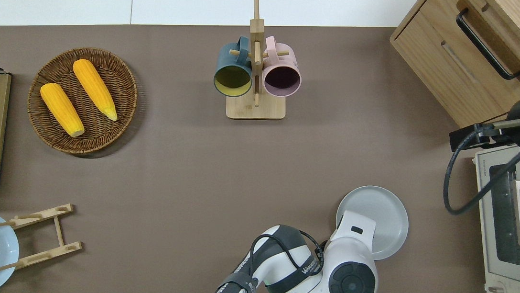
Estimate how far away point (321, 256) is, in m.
0.753
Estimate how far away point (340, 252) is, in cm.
53.1
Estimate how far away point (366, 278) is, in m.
0.490
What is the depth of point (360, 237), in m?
0.628
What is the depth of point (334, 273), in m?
0.494
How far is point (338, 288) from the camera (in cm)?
48.8
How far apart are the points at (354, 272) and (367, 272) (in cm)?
1.9
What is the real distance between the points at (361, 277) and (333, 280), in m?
0.041
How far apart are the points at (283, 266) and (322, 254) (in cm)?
24.2
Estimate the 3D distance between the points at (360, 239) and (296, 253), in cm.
15.0
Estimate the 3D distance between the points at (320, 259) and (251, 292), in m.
0.310
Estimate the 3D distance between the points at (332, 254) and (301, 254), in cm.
5.1
